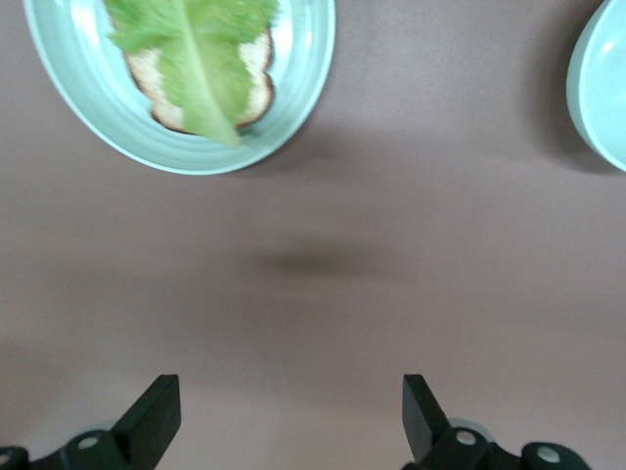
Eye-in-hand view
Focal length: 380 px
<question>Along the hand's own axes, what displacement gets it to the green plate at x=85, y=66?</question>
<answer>15.4cm left, 17.6cm up, 11.8cm forward</answer>
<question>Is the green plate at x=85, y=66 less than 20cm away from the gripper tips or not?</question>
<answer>No</answer>
